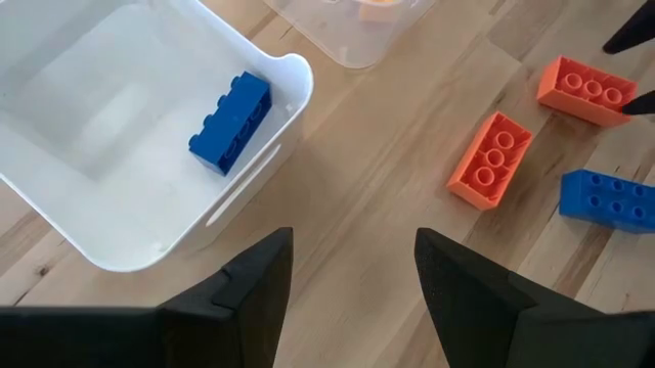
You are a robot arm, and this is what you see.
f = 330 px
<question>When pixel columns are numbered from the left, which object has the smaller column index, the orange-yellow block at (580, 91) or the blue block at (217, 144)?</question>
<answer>the blue block</answer>
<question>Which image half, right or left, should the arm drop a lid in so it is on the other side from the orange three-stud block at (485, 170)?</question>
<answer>left</answer>
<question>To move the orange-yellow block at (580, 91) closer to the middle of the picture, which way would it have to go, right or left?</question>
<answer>left</answer>
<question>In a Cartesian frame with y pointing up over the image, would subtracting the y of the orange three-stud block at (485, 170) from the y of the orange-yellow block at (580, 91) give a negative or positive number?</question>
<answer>positive</answer>
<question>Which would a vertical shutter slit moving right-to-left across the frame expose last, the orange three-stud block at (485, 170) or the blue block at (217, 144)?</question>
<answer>the blue block</answer>
